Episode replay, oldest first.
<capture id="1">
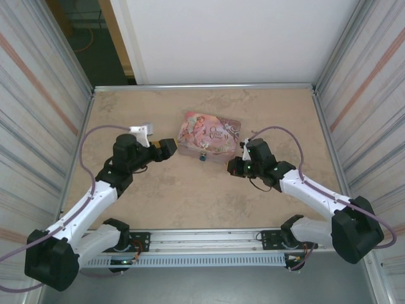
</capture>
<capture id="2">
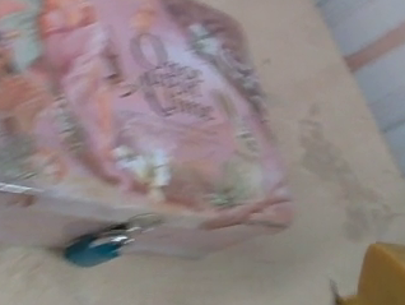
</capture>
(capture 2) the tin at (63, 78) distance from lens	25.8 cm
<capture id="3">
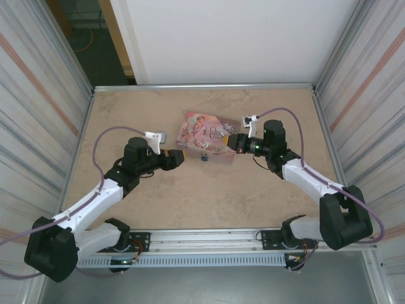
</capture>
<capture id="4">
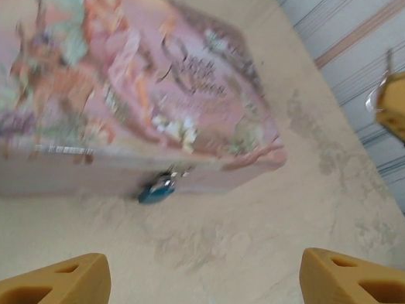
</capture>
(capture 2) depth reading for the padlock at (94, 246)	28.9 cm
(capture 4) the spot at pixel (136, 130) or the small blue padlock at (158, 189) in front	the spot at pixel (136, 130)
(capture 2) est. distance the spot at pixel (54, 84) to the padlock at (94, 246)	9.7 cm
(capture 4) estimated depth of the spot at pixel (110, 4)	24.4 cm
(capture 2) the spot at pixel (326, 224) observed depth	54.3 cm
